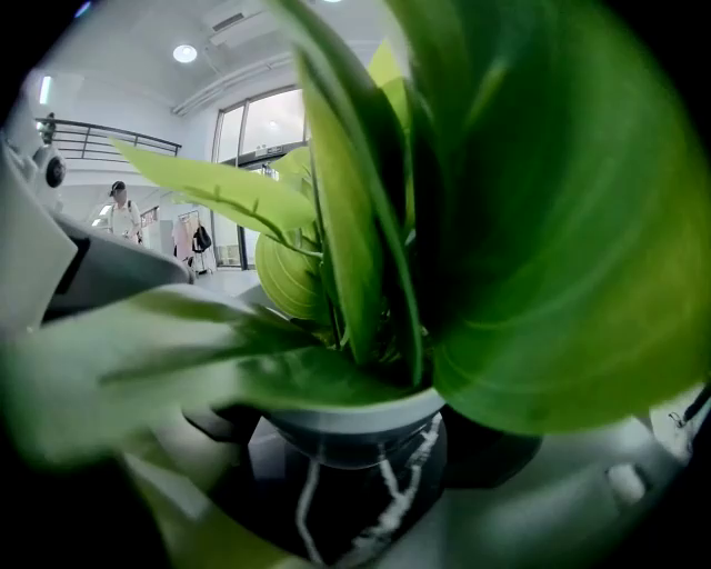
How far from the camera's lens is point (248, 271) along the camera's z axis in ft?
11.58
